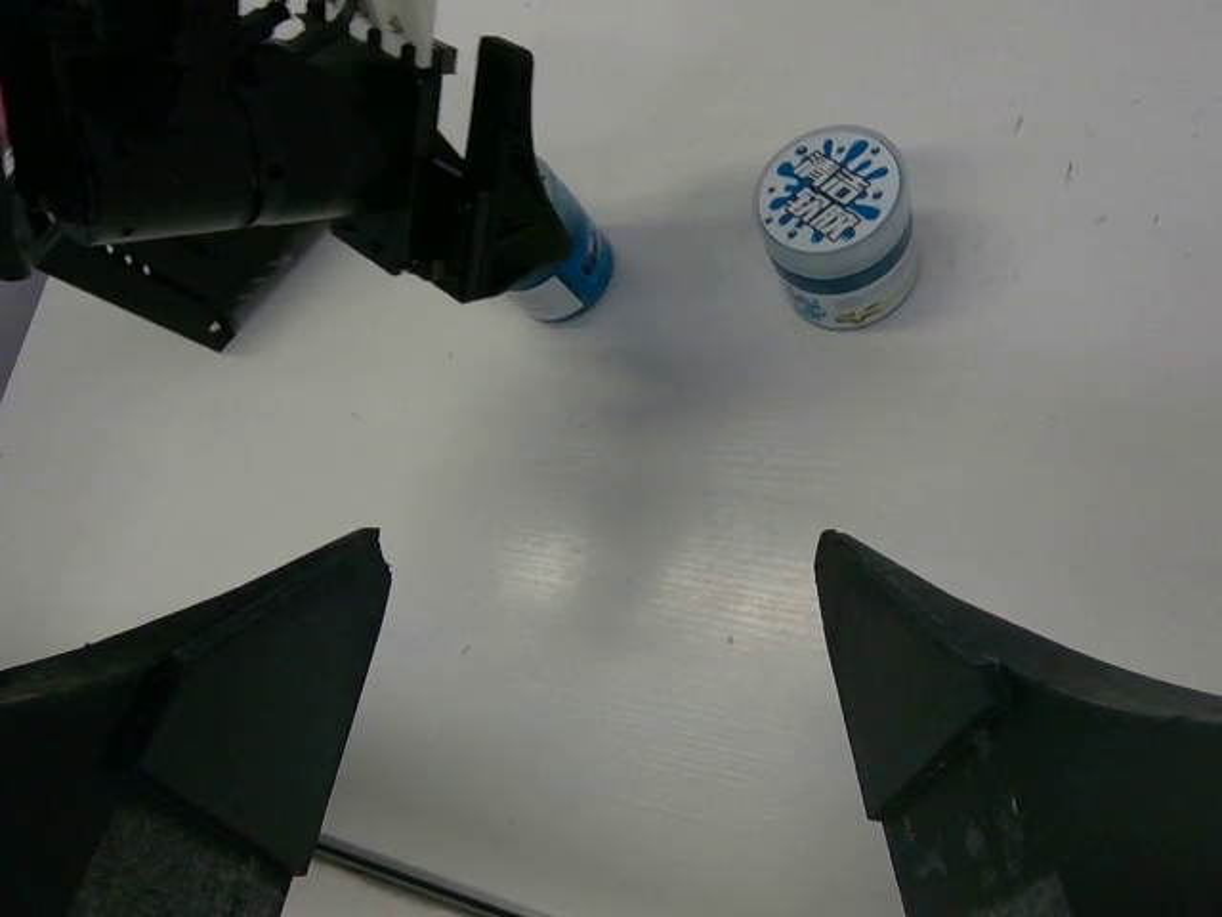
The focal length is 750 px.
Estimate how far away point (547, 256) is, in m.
0.352
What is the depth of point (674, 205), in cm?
42.6
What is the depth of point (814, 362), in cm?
36.6
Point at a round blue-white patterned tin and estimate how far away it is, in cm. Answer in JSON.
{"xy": [833, 205], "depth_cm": 30.7}
